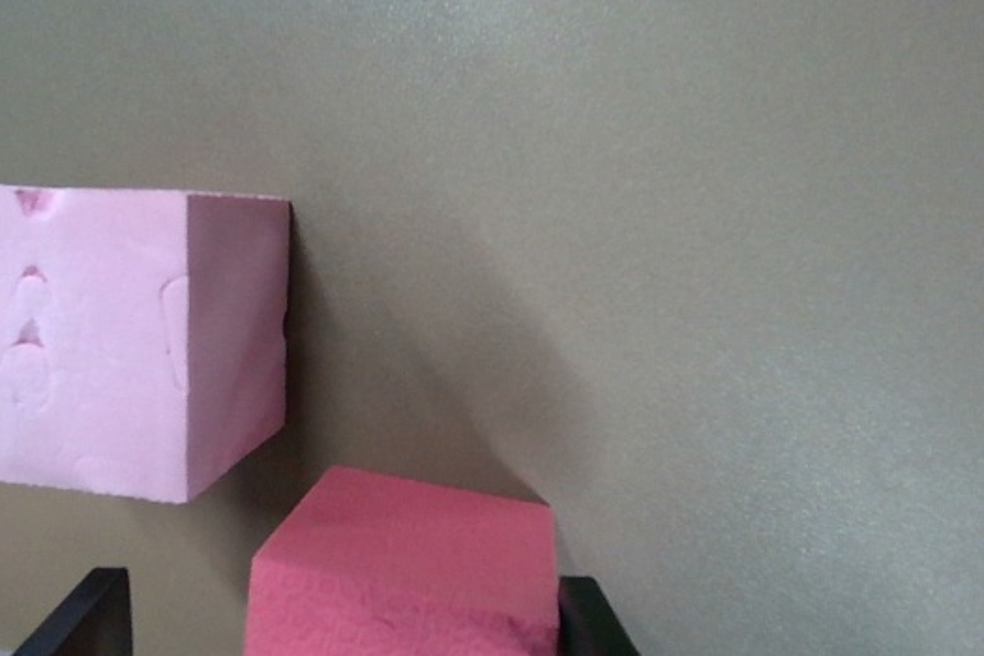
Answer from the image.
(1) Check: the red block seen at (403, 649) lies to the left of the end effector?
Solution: No.
